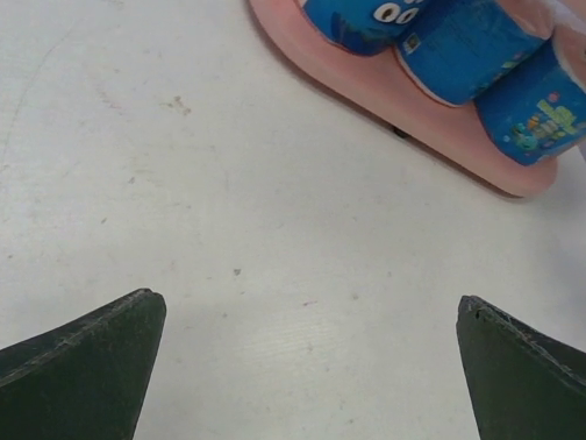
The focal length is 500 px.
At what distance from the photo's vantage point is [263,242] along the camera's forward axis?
0.348m

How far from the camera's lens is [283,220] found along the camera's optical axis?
366 millimetres

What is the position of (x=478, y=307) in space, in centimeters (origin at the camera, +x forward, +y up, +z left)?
(12.7, -2.3, -4.8)

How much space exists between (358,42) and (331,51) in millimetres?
25

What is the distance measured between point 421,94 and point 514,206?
0.167 m

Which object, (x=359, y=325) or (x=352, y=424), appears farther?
(x=359, y=325)

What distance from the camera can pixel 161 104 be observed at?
0.358 metres

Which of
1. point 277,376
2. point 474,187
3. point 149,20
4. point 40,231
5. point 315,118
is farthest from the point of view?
point 474,187

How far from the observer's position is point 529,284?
19.07 inches

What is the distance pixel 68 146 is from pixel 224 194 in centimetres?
10.0

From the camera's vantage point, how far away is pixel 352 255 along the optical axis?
384 millimetres

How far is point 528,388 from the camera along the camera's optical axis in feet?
0.304

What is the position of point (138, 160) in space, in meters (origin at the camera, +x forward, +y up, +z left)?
(0.329, 0.038, 0.098)

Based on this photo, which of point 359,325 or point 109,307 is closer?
point 109,307

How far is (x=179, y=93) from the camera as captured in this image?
1.215ft

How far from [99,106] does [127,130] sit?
23 millimetres

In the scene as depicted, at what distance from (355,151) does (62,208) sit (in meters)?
0.241

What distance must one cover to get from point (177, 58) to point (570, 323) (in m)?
0.444

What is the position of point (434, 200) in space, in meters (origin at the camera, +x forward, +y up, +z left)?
(0.465, 0.018, -0.132)

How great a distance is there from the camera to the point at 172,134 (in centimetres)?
35.1

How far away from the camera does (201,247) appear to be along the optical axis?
32.4 centimetres

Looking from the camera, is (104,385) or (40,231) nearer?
(104,385)

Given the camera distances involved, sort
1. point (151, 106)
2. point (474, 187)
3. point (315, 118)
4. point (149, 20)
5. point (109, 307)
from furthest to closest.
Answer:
1. point (474, 187)
2. point (315, 118)
3. point (149, 20)
4. point (151, 106)
5. point (109, 307)
